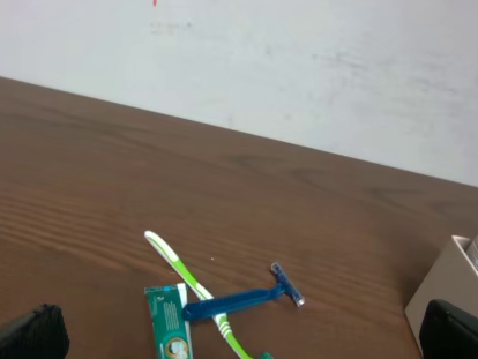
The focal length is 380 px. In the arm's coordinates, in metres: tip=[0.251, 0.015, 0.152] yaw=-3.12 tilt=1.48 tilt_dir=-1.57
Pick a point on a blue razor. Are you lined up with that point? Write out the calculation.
Blue razor: pixel (202, 309)
Spot straight below the gripper: below the image
Gap right in the image ≈ 0.008 m
Gap up in the image ≈ 0.131 m
Image right, in the arm's axes = (cos(yaw), sin(yaw)) = (cos(-3.12), sin(-3.12)) = (-1.000, -0.022)
Image up, in the arm's axes = (-sin(yaw), cos(yaw)) = (0.022, -1.000)
Move = gap right × image right + gap up × image up = 0.008 × (-1.000, -0.022) + 0.131 × (0.022, -1.000) = (-0.005, -0.131) m
Goal = tip + move = (0.251, 0.015) + (-0.005, -0.131) = (0.246, -0.116) m
Length of the move = √((-0.005)² + (-0.131)²) = 0.131 m
Lined up (within 0.02 m)? 0.131 ≥ 0.02, so no
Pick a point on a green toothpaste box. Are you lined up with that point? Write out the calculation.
Green toothpaste box: pixel (166, 297)
Spot straight below the gripper: below the image
Gap right in the image ≈ -0.021 m
Gap up in the image ≈ 0.141 m
Image right, in the arm's axes = (cos(yaw), sin(yaw)) = (cos(-3.12), sin(-3.12)) = (-1.000, -0.022)
Image up, in the arm's axes = (-sin(yaw), cos(yaw)) = (0.022, -1.000)
Move = gap right × image right + gap up × image up = -0.021 × (-1.000, -0.022) + 0.141 × (0.022, -1.000) = (0.024, -0.141) m
Goal = tip + move = (0.251, 0.015) + (0.024, -0.141) = (0.275, -0.126) m
Length of the move = √(0.024² + (-0.141)²) = 0.143 m
Lined up (within 0.02 m)? 0.143 ≥ 0.02, so no
